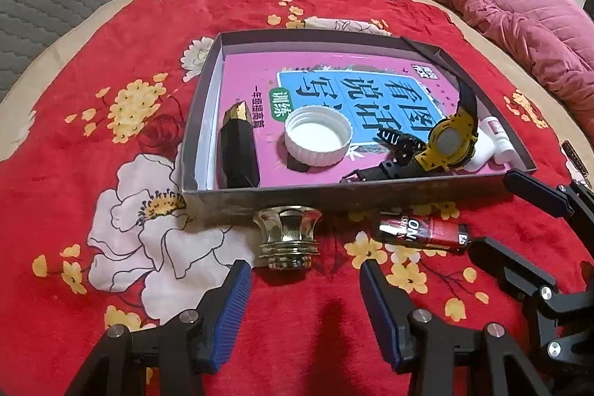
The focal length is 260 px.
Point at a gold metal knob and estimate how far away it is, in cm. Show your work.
Position in the image: (288, 239)
Edge pixels: (286, 206), (288, 270)
Size in pixels = sqrt((288 - 286)^2 + (270 - 206)^2) = 64 px
Actual size: about 3.5 cm
Distance = focal length * actual size / size in pixels = 260 * 3.5 / 64 = 14.2 cm
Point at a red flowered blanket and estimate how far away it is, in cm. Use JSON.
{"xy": [98, 80], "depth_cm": 22.1}
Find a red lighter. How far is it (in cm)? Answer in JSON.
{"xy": [422, 235], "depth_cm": 17.0}
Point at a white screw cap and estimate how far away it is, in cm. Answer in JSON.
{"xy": [319, 137], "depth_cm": 19.1}
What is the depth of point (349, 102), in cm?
23.2
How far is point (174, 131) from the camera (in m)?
0.193
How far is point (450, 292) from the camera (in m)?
0.152
